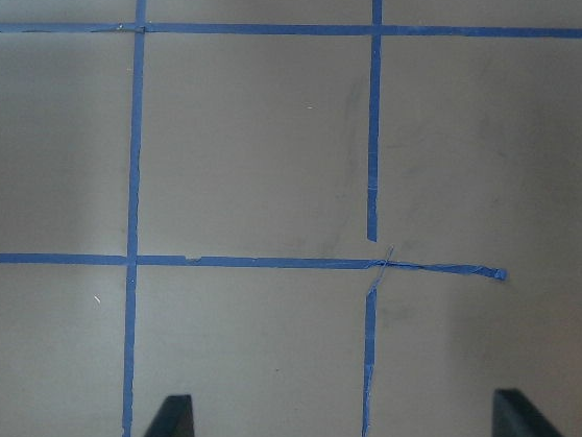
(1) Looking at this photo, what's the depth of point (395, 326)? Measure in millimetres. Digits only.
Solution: 486
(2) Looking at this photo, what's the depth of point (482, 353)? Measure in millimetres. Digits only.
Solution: 482
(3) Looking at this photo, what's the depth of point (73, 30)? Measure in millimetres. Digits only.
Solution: 507
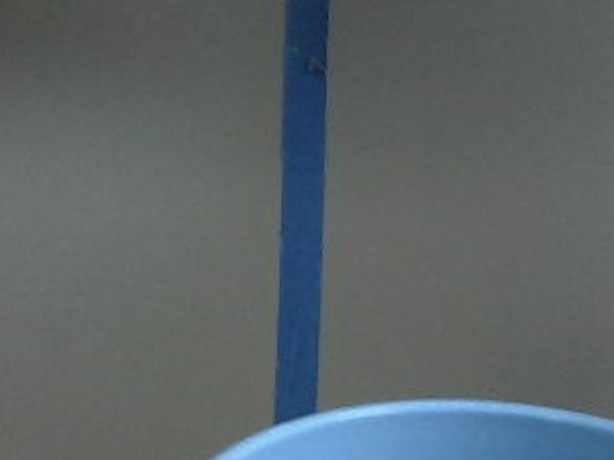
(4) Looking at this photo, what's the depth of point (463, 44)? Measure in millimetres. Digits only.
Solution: 224
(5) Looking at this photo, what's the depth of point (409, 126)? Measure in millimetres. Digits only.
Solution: 223
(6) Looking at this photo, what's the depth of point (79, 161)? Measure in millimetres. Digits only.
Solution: 226
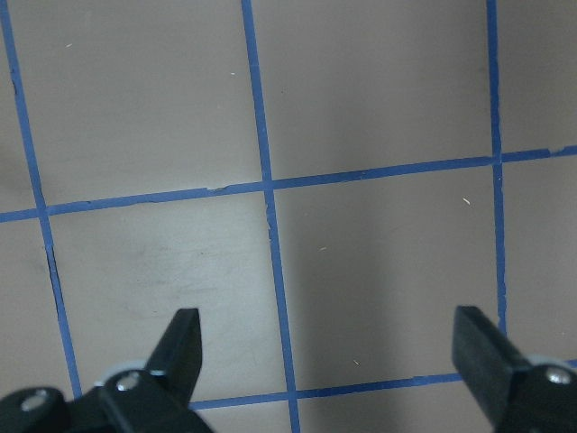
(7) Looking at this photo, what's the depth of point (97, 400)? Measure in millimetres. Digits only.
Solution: 95
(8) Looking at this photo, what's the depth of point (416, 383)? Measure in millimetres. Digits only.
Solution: 473
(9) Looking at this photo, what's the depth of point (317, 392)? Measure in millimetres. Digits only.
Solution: 474
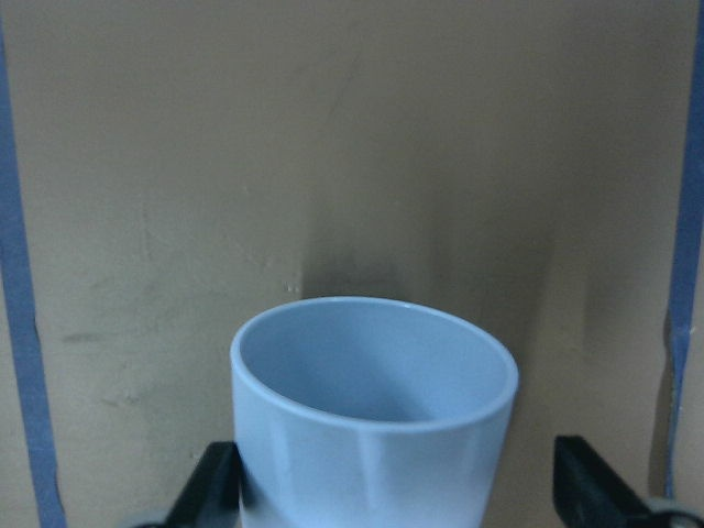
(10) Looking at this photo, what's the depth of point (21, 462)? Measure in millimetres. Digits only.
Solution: 189
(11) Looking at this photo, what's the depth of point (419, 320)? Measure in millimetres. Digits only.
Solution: 175
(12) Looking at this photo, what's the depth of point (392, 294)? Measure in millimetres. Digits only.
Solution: 184
